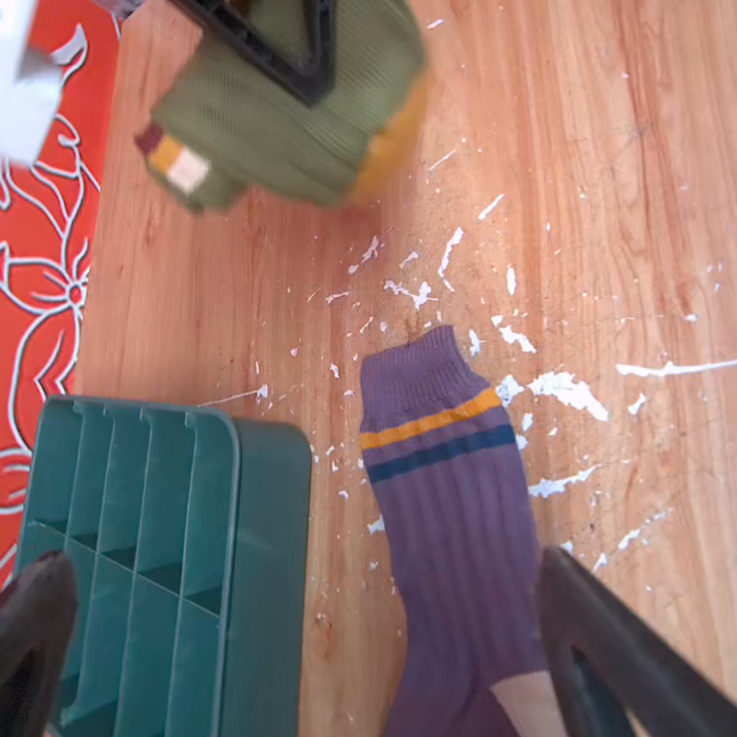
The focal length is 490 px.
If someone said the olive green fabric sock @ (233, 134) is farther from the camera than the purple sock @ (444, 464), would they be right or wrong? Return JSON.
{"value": "wrong"}
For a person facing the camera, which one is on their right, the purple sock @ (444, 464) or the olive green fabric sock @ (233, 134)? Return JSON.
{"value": "the olive green fabric sock"}
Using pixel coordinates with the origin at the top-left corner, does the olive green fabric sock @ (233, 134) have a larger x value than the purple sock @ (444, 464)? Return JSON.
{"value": "no"}
